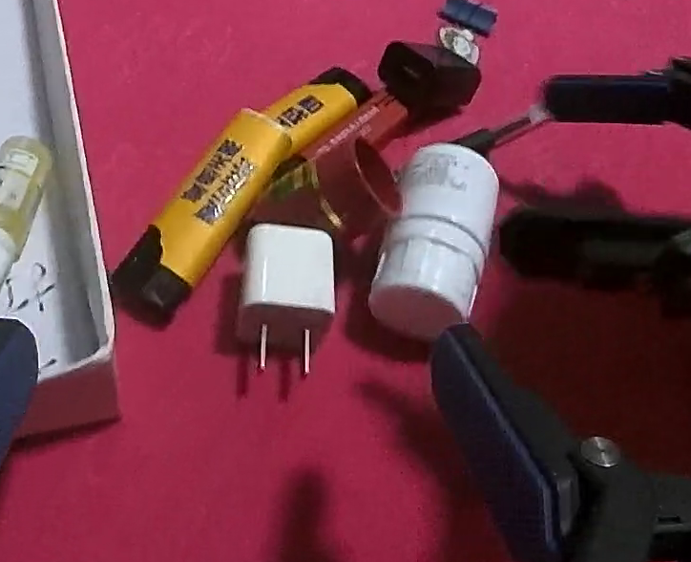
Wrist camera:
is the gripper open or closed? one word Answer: Open
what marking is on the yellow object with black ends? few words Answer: dark printed characters
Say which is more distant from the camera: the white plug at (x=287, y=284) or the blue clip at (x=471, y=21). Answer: the blue clip
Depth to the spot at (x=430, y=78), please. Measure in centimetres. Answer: about 23.3 cm
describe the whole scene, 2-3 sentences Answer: A cluster of small items sits on a red-pink surface, including a white two-prong charger, a white bottle, a yellow item with black ends and a black block. Part of a white box with a small yellowish bottle inside shows on the left. Dark gripper parts with blue pads reach in from the edges.
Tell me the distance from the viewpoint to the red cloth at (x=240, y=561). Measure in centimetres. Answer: about 14.2 cm
